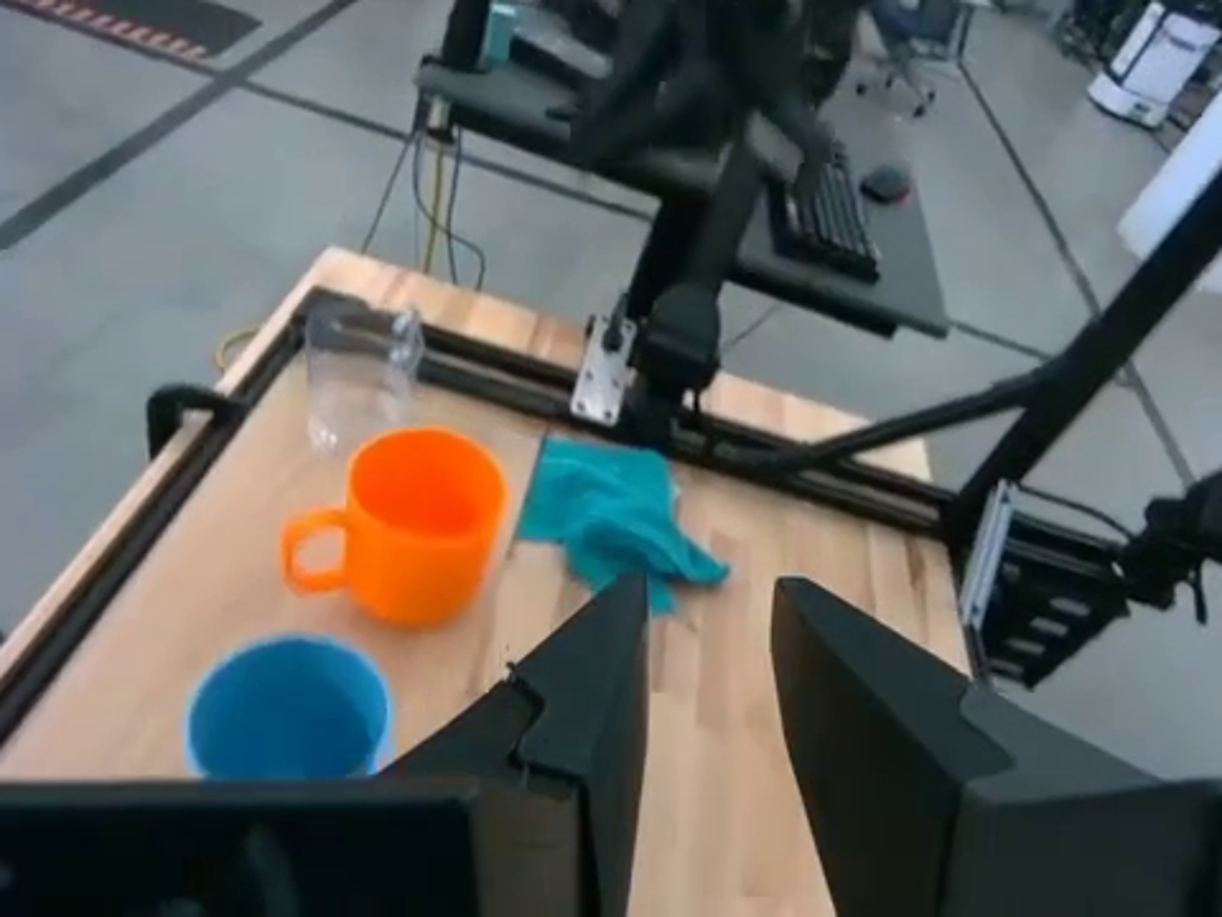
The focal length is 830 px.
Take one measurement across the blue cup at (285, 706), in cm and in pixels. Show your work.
Real size: about 7.8 cm
Opposite edges: (189, 706), (390, 706)
Size in pixels = 390 - 189 = 201 px
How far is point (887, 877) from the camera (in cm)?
7.0
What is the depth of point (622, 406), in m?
0.862
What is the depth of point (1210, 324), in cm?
381.8
